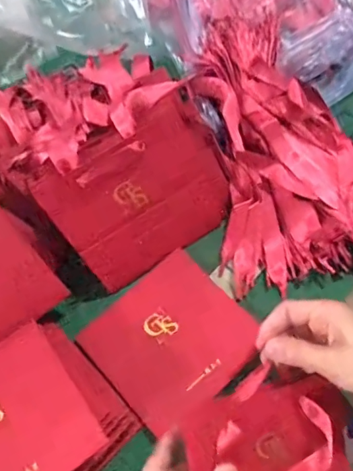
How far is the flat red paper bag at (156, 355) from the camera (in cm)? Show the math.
Edges: (117, 390), (227, 294)
Real span ≈ 14.4 cm
Span in the image = √((227 - 117)² + (390 - 294)²) = 146 px
Focal length ≈ 460 px
Distance from the camera = focal length × real span / span in the image = 460 × 14.4 / 146 = 45.4 cm
